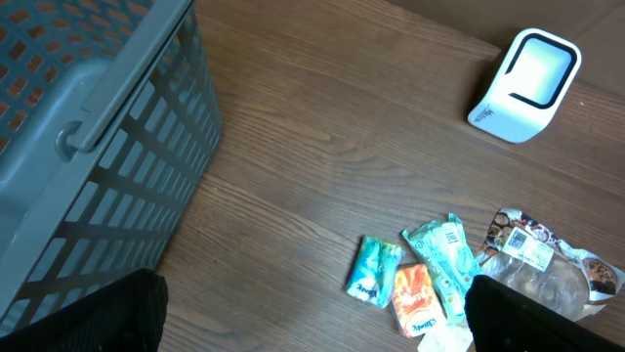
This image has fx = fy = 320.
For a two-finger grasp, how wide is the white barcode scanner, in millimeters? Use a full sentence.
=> A gripper closing on the white barcode scanner needs an opening of about 88 millimetres.
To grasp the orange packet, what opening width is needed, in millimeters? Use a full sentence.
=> The physical width of the orange packet comes out to 53 millimetres.
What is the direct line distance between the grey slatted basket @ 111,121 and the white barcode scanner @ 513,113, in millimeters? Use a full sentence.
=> A straight line from the grey slatted basket @ 111,121 to the white barcode scanner @ 513,113 would be 446 millimetres long.
